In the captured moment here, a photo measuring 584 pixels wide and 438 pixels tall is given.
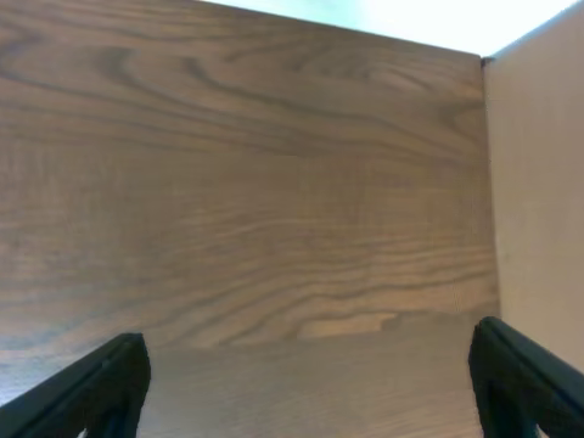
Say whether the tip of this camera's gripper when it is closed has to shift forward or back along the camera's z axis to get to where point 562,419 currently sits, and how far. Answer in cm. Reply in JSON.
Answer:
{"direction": "back", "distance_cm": 3.6}

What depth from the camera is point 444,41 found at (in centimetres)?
50.5

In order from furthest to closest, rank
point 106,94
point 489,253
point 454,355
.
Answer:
point 489,253, point 454,355, point 106,94

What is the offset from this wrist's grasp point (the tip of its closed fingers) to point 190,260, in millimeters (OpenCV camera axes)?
(-98, 6, 287)

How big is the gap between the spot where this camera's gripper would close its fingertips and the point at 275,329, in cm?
31.7

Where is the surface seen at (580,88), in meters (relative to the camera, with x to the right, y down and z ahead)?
(0.308, -0.139, 0.415)

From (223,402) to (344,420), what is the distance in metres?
0.133

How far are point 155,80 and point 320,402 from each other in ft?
1.201

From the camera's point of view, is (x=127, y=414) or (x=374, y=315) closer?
(x=127, y=414)

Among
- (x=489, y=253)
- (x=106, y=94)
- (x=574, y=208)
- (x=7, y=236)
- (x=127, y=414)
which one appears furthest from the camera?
(x=489, y=253)

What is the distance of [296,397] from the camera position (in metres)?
0.402

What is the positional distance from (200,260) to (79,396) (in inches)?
12.80

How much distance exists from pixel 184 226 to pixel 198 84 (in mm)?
146

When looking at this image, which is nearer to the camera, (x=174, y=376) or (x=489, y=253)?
(x=174, y=376)

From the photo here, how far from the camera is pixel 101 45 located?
0.374m

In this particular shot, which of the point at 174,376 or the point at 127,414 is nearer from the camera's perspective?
the point at 127,414

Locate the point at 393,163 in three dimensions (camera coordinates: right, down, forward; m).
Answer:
(0.121, -0.066, 0.471)

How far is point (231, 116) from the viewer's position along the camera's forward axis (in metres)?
0.410

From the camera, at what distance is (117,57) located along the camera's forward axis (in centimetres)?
37.8

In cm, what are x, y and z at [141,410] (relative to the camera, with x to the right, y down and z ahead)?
(-3.2, 4.1, 8.4)

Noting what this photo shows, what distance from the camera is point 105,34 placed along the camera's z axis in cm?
37.6

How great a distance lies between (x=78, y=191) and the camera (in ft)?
1.165

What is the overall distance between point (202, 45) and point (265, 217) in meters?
0.189

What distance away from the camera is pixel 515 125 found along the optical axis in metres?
0.489

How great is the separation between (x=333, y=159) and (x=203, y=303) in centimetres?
20.8

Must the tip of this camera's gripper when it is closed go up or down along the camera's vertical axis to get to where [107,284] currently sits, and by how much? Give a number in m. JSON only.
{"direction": "down", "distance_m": 0.024}

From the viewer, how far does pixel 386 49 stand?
48.5cm
